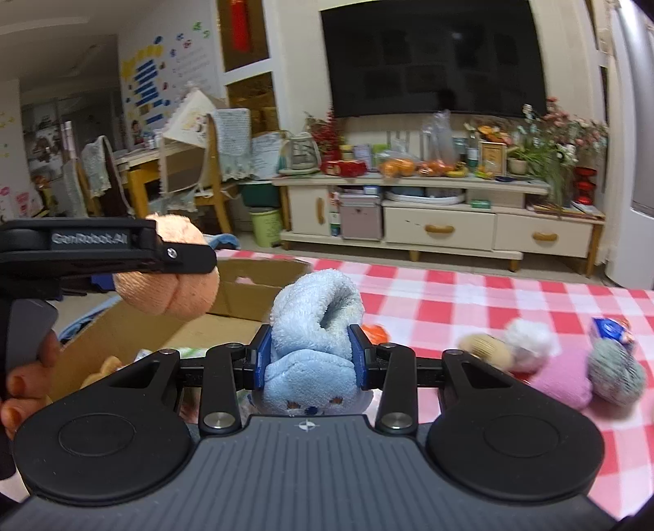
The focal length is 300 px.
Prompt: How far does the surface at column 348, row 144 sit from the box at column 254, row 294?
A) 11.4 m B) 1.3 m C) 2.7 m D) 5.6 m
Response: B) 1.3 m

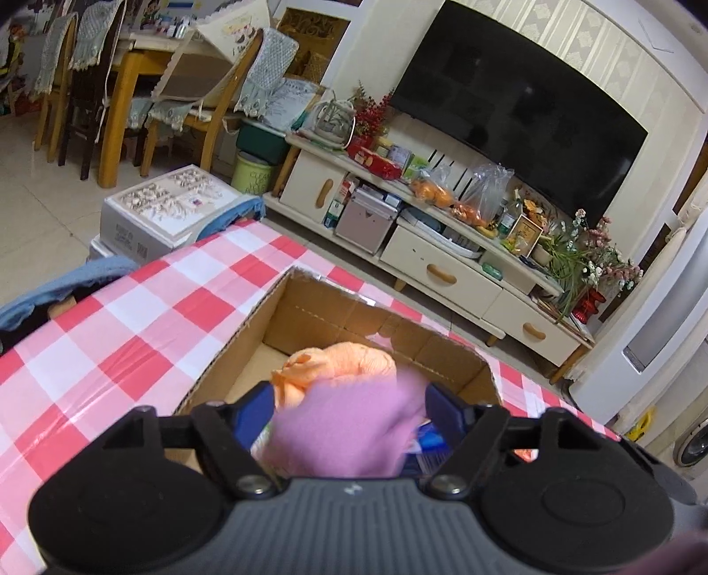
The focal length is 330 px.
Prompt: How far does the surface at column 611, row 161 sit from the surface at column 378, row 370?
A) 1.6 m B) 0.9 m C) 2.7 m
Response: A) 1.6 m

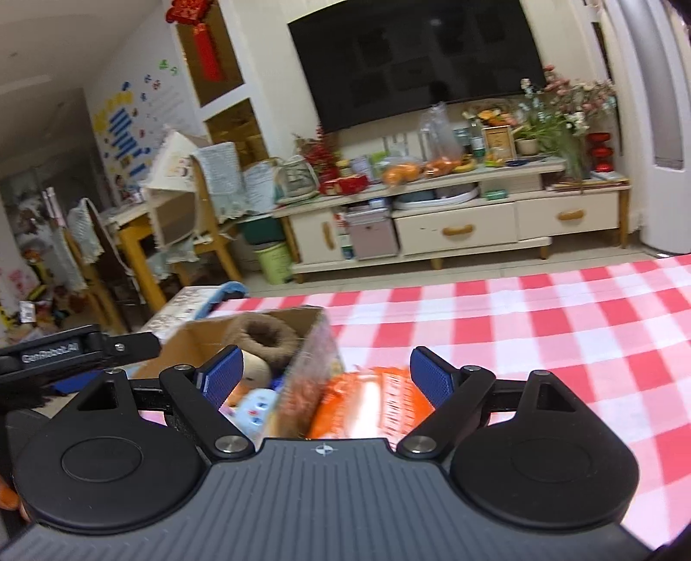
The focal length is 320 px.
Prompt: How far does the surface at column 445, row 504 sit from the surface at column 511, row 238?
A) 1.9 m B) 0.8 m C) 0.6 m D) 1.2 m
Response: D) 1.2 m

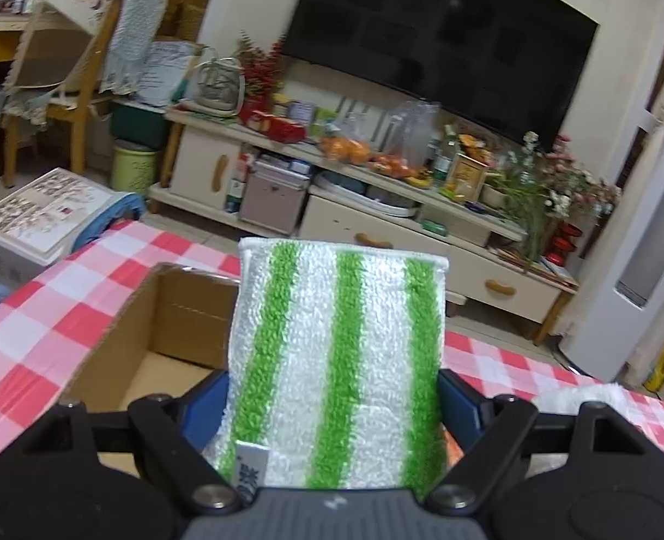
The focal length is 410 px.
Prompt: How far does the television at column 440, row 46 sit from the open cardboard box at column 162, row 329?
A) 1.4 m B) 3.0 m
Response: A) 1.4 m

